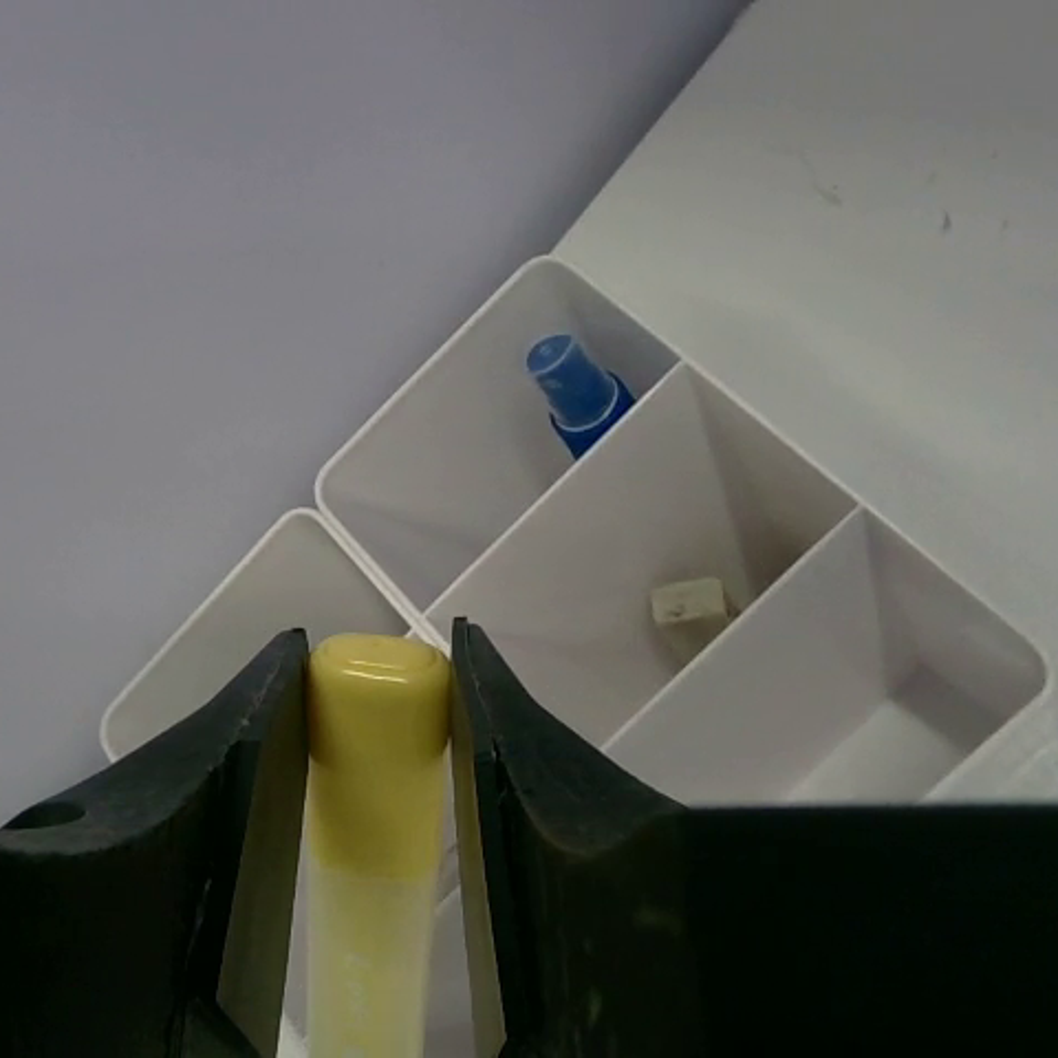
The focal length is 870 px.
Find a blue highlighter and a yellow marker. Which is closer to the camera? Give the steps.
Blue highlighter: pixel (587, 395), depth ≈ 22.2 cm
Yellow marker: pixel (380, 688), depth ≈ 13.1 cm
Compare the depths: 13.1 < 22.2
Closer: yellow marker
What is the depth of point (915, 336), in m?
0.307
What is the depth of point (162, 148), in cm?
37.1
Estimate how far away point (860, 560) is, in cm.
20.2
